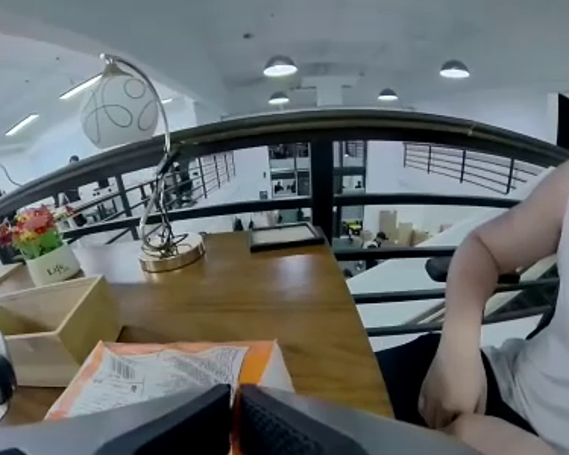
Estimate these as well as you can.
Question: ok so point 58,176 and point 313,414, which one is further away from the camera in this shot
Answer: point 58,176

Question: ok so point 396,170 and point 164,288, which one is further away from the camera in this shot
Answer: point 396,170

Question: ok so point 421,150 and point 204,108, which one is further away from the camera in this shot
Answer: point 421,150

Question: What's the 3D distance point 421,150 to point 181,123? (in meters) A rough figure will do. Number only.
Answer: 5.8

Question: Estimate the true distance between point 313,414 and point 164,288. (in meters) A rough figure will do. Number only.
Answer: 0.3

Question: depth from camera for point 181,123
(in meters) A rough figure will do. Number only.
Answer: 4.5

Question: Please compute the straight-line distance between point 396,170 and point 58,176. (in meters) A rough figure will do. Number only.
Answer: 7.1

